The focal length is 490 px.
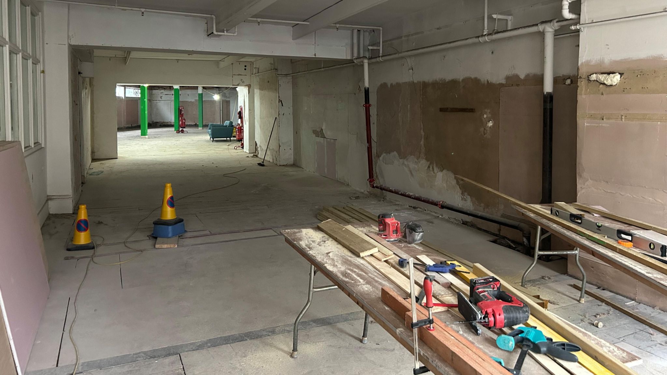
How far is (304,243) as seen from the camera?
2.74m

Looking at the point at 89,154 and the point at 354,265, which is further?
the point at 89,154

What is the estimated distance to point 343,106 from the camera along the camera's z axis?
8.61 m

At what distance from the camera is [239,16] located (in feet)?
18.1

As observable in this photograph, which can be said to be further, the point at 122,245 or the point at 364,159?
the point at 364,159

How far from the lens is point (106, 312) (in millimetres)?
3422

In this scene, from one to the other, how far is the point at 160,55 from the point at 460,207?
388 inches

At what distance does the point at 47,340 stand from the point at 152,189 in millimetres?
5400

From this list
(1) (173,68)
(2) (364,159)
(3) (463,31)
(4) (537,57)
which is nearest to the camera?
(4) (537,57)

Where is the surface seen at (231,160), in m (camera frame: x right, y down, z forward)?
(-2.57, -0.69, 12.43)

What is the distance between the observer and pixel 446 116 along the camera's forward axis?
238 inches

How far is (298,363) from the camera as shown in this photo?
9.02ft

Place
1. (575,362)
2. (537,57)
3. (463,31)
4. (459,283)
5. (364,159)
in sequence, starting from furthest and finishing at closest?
(364,159) → (463,31) → (537,57) → (459,283) → (575,362)

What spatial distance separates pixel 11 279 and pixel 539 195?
14.2ft

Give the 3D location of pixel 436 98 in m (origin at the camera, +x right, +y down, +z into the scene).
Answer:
(1.30, -1.12, 6.20)

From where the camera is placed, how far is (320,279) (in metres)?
4.13

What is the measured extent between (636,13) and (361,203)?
4370 mm

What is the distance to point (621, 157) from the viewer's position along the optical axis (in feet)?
12.2

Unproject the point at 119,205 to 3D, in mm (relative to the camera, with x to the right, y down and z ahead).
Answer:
(-3034, 252, 6977)

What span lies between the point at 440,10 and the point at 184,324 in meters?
4.78

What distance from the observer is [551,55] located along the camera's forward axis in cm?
443

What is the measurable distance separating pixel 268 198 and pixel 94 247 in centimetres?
309

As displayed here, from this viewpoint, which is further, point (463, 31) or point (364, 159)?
point (364, 159)
